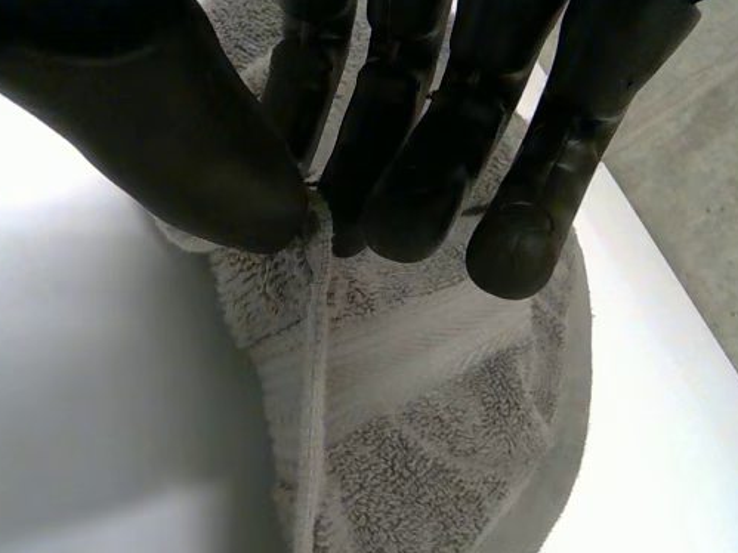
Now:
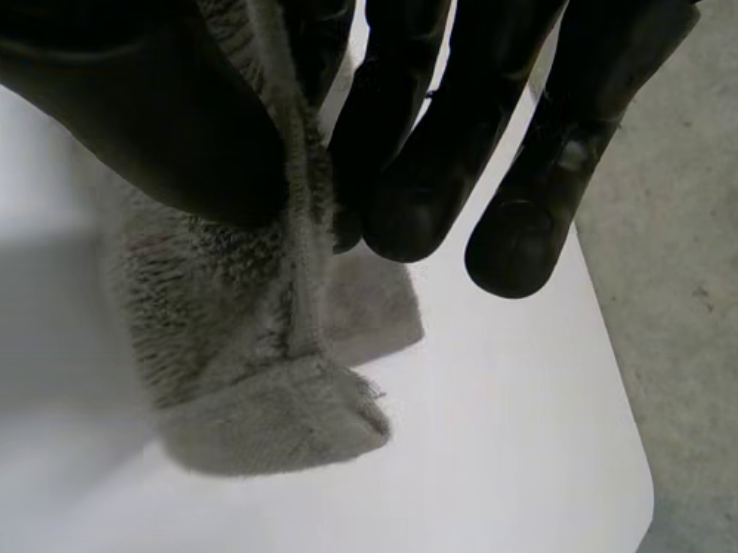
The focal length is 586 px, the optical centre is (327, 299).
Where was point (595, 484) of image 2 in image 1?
out of view
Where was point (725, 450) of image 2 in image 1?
out of view
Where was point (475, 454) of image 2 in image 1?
out of view
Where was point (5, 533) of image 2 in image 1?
out of view
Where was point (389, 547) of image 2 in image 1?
out of view
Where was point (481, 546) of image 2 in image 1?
out of view
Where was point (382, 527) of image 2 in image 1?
out of view
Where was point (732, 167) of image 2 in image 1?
out of view
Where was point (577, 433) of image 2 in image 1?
out of view
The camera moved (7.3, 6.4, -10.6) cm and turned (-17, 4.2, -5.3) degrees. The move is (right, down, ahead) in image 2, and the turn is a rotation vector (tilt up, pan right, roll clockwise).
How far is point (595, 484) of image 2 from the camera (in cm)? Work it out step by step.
Match in image 1: out of view, so can't triangulate
Depth ≈ 59.6 cm
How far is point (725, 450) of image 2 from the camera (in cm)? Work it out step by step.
Match in image 1: out of view, so can't triangulate
Depth ≈ 63.7 cm
